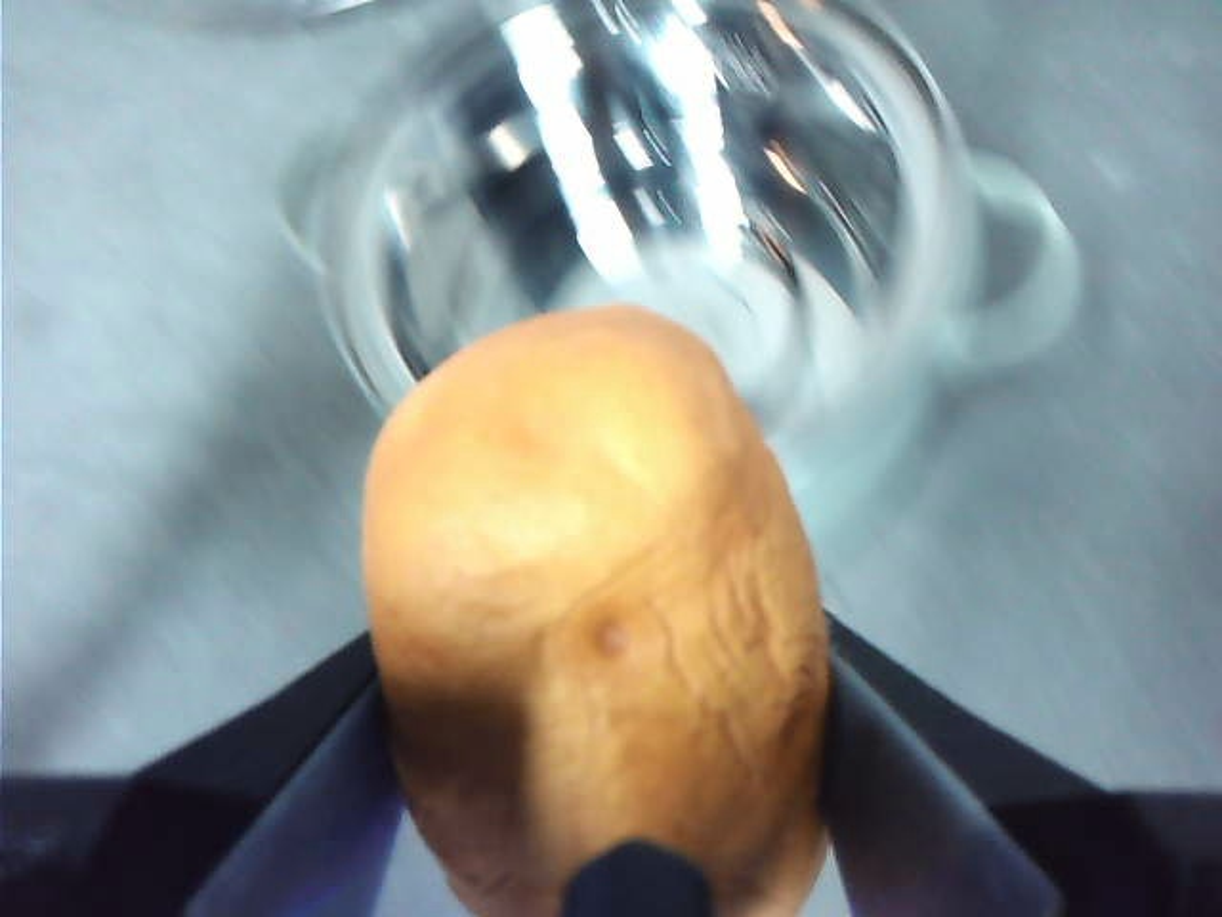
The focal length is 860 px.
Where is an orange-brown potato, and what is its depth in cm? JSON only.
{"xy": [602, 669], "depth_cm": 8.7}
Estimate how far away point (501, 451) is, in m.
0.093
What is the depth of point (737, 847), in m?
0.090
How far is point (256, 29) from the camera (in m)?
0.604
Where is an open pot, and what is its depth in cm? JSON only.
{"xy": [650, 213], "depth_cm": 40.9}
